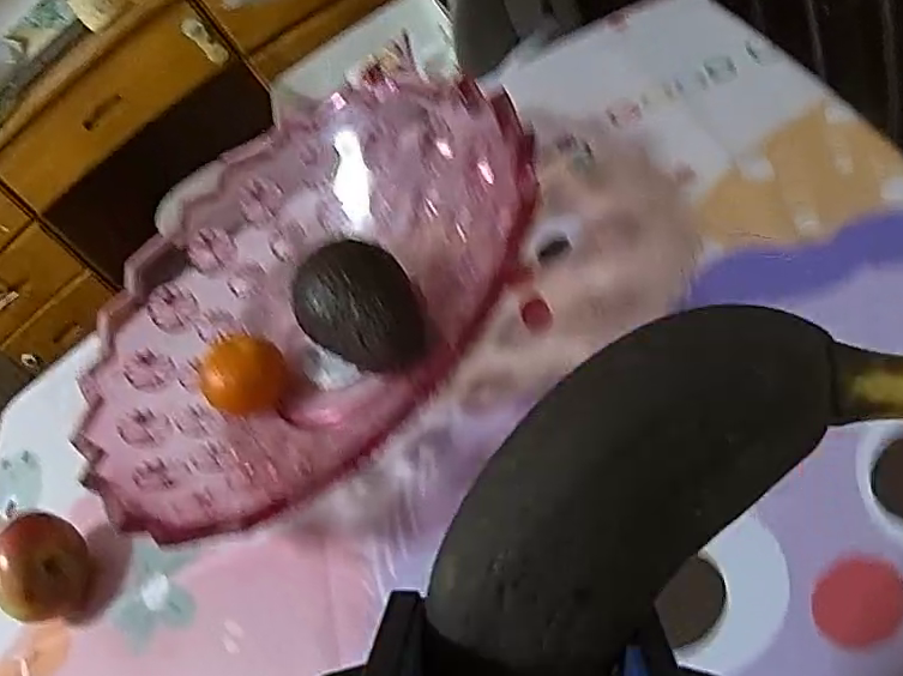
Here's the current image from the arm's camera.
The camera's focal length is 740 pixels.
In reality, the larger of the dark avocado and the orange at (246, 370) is the dark avocado.
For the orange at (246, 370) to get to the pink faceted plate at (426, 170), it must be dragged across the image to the right.
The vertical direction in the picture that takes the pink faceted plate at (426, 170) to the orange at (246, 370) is down.
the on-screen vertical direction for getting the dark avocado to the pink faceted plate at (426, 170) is up
